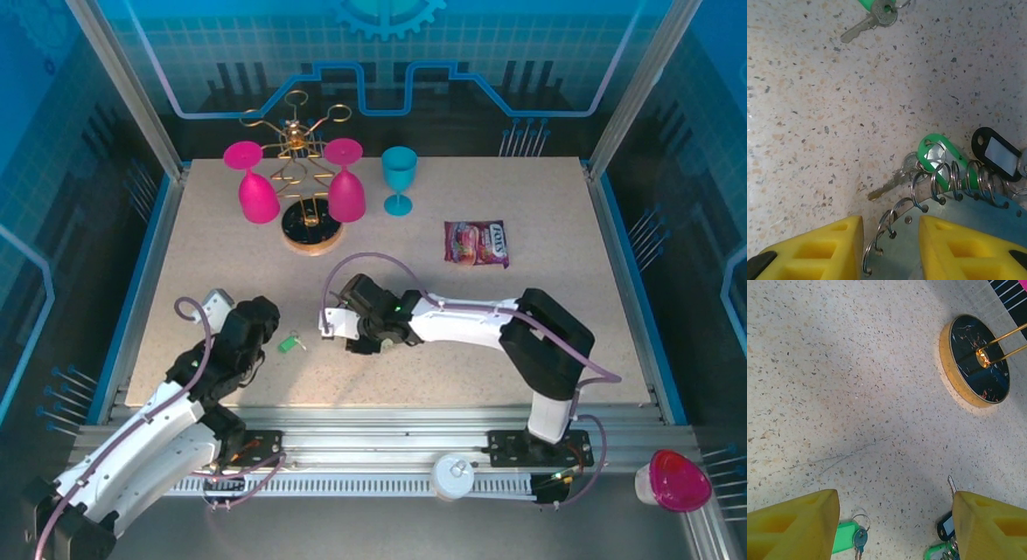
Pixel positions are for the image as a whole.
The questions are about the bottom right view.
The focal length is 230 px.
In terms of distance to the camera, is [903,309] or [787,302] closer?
[787,302]

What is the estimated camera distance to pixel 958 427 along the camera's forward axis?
319 mm

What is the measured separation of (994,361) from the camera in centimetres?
35.7

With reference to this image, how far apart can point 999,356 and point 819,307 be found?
311mm

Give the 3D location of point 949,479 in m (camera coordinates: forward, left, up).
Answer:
(0.286, -0.079, -0.075)

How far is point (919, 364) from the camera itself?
0.307 m

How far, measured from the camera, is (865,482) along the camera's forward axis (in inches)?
8.84

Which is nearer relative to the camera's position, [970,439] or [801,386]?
[801,386]

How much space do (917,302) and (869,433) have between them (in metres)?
0.223

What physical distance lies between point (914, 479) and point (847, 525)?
91 millimetres

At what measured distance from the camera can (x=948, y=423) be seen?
0.310m

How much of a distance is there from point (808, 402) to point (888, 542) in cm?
15.7

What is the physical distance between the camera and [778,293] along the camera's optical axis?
0.730 feet

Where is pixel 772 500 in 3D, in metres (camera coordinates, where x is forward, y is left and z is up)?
(0.180, 0.090, -0.064)

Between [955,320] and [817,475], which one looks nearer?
[817,475]

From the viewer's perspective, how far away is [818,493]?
0.086 meters

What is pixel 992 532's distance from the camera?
61mm
